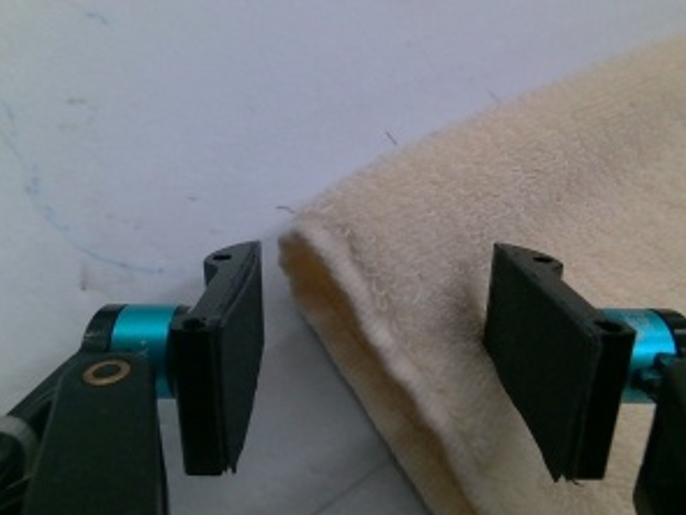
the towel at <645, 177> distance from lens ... 144 millimetres
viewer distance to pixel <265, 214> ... 124 millimetres
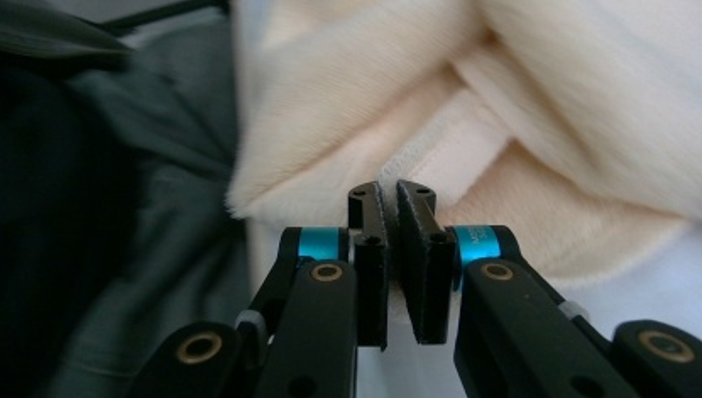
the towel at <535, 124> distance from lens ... 129 millimetres
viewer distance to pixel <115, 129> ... 275 millimetres
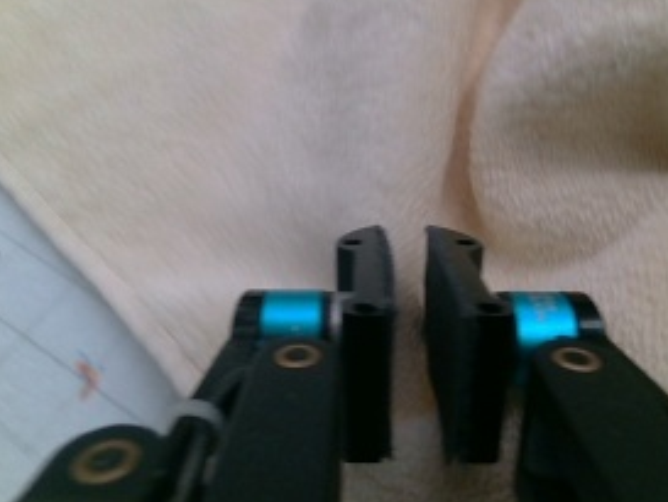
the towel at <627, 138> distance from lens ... 132 millimetres
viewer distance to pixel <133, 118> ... 189 millimetres
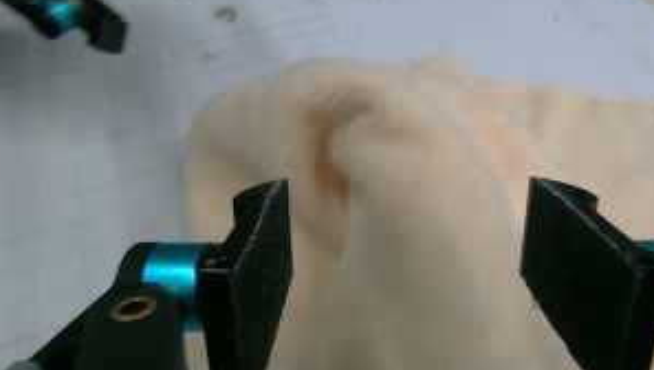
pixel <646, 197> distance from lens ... 254 millimetres
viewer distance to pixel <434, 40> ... 355 millimetres
